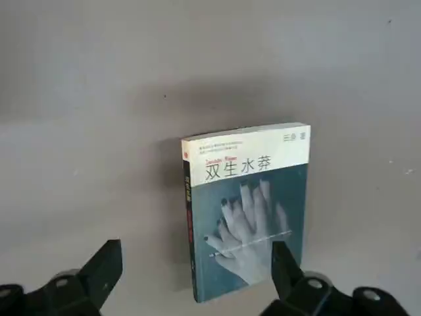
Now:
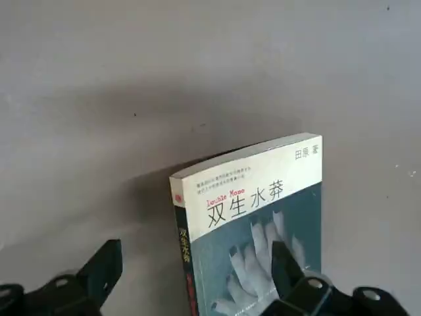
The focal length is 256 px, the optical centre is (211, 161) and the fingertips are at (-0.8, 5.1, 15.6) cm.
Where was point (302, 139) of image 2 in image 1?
[291, 126]
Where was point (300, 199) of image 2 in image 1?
[286, 174]
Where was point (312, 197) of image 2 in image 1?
[297, 174]
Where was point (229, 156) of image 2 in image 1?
[228, 132]
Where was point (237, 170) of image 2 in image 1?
[232, 142]
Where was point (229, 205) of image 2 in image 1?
[223, 167]
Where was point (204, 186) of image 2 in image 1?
[205, 149]
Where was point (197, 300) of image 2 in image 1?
[193, 230]
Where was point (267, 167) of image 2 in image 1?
[257, 144]
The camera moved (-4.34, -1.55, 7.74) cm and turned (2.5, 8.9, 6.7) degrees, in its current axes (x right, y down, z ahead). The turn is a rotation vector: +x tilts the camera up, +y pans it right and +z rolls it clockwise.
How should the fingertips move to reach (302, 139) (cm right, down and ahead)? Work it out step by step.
Same point in image 1: (291, 126)
Lens distortion: small
Without the rotation = (291, 126) rotated by (-2.5, -8.9, -6.7) degrees = (245, 132)
Shift in x = 245 - 302 = -57 px
Pixels from centre = 245 - 211 = 34 px
Depth = (focal length × move right - pixels from centre × move ahead) / shift = (256 × (-4.34) - 34 × 7.74) / (-57) = (-1111.04 - 263.16) / (-57) = -1374.2 / (-57) = 24.1 cm
Right of the camera = (x - centre x) × depth / focal length = (302 - 211) × 24.1 / 256 = 8.6 cm
Down from the camera = (y - centre y) × depth / focal length = (139 - 161) × 24.1 / 256 = -2.1 cm
From the fingertips = (right, down, depth) - fingertips = (8.6, -2.1, 24.1) - (-0.8, 5.1, 15.6) = (9.4, -7.2, 8.5) cm
Between the fingers? no
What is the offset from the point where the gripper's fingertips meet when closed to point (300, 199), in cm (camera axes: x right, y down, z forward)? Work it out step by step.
Same point in image 1: (286, 174)
Lens distortion: small
Without the rotation = (286, 174) rotated by (-2.5, -8.9, -6.7) degrees = (246, 178)
Shift in x = 246 - 300 = -54 px
Pixels from centre = 246 - 211 = 35 px
Depth = (focal length × move right - pixels from centre × move ahead) / shift = (256 × (-4.34) - 35 × 7.74) / (-54) = (-1111.04 - 270.9) / (-54) = -1381.94 / (-54) = 25.6 cm
Right of the camera = (x - centre x) × depth / focal length = (300 - 211) × 25.6 / 256 = 8.9 cm
Down from the camera = (y - centre y) × depth / focal length = (199 - 161) × 25.6 / 256 = 3.8 cm
From the fingertips = (right, down, depth) - fingertips = (8.9, 3.8, 25.6) - (-0.8, 5.1, 15.6) = (9.7, -1.3, 10.0) cm
Between the fingers? no
